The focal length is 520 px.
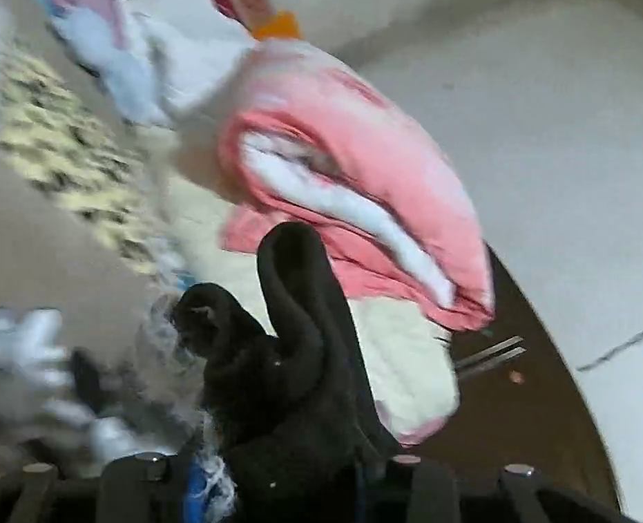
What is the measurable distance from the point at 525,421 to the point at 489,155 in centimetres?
77.4

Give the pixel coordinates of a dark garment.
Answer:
(277, 395)

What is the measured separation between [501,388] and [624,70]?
1.174m

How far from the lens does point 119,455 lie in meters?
0.319

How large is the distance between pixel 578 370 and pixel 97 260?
1043 millimetres

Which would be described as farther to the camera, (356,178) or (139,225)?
(356,178)

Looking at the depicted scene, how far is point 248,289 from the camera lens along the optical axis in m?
0.682

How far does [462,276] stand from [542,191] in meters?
0.570

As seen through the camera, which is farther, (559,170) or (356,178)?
(559,170)

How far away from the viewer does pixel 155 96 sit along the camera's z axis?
2.854ft

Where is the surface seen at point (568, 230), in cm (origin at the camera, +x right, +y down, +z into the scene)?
(64.2, -9.3, 123.1)

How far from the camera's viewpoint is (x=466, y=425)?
97.4 centimetres

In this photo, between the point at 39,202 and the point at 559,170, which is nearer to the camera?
the point at 39,202

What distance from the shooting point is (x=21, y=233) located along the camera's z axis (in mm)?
335

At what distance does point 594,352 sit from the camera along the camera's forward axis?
3.507 feet

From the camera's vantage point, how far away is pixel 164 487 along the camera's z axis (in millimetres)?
90

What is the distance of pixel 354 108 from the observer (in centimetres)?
78.7

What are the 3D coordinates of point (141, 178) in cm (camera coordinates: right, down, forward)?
(-25.4, -12.2, 69.7)

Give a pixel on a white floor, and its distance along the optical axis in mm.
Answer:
(622, 146), 1288 mm
